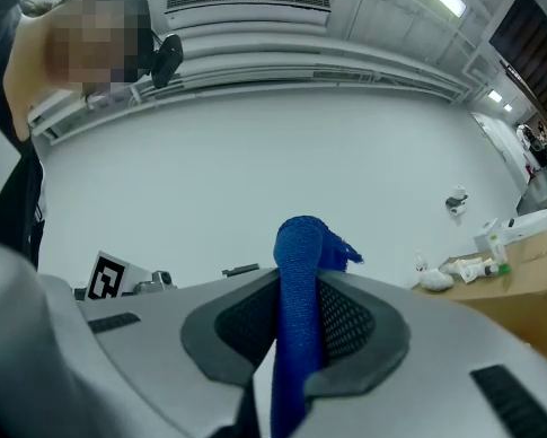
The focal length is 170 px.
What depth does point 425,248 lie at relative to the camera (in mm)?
929

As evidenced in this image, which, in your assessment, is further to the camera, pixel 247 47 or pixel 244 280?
pixel 247 47

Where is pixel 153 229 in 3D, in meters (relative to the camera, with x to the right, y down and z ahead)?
(-0.727, 0.087, 0.969)

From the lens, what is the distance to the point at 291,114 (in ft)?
4.187

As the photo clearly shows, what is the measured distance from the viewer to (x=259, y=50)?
98.9 cm

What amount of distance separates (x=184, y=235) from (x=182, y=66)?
50.02 inches

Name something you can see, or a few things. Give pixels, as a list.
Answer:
- bunched blue strip (306, 239)

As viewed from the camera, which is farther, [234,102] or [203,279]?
[234,102]

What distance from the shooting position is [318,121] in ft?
4.128

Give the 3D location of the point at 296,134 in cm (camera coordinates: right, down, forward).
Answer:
(16.3, -64.8, 120.3)

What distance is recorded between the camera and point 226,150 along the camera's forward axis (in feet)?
3.752

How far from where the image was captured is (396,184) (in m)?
1.082

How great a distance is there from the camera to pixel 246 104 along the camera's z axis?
1.302 metres

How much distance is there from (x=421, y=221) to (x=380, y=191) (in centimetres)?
40.2

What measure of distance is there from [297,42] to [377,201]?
1399mm

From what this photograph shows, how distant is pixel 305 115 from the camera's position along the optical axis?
1.277 m

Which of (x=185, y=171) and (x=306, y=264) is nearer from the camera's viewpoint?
(x=306, y=264)

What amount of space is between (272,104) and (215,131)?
56.7 cm
